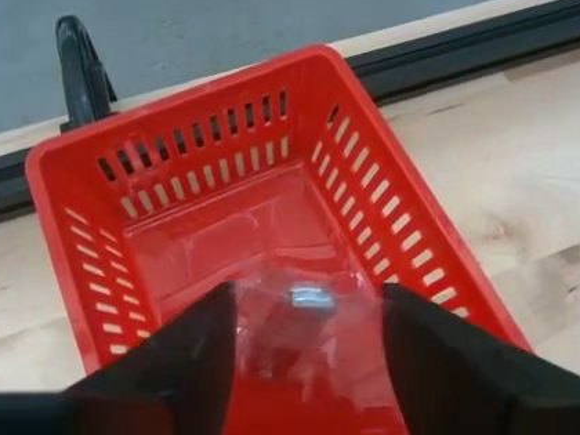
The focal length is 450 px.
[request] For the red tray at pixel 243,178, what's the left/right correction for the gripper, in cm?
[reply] left: 2.4
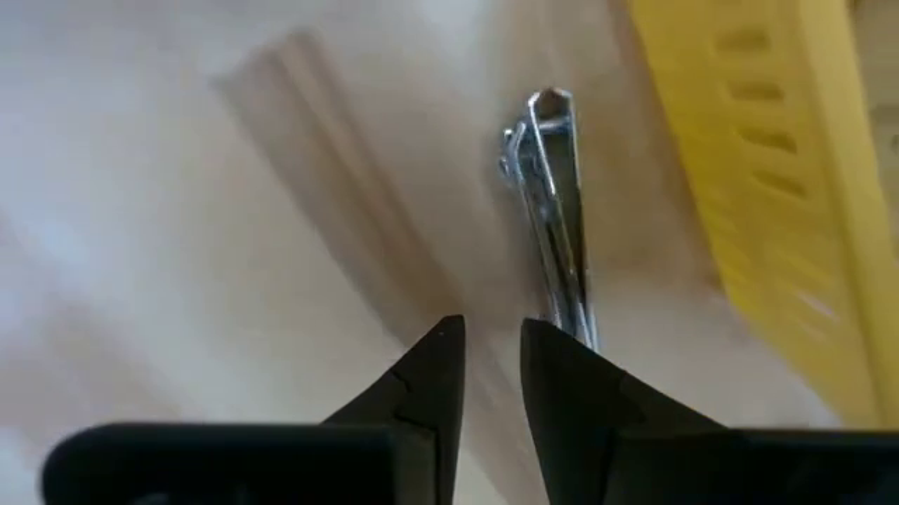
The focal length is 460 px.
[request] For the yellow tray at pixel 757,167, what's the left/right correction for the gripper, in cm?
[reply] right: 4.0
